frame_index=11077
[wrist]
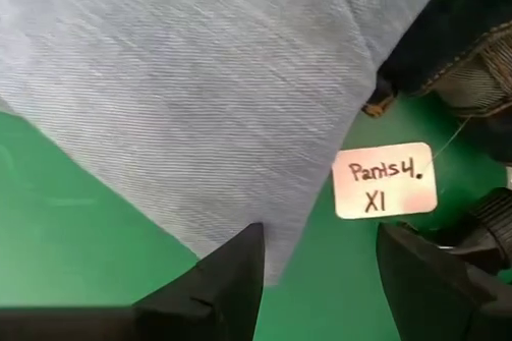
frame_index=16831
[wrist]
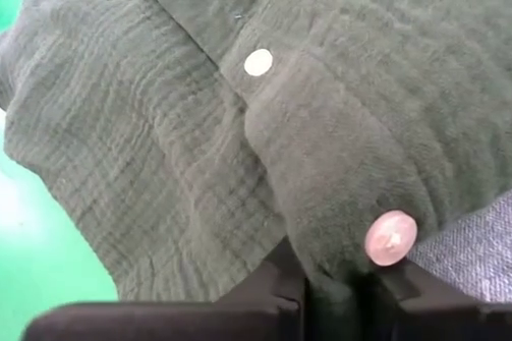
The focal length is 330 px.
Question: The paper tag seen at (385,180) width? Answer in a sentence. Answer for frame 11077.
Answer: The width across the paper tag seen at (385,180) works out to 1.4 inches.

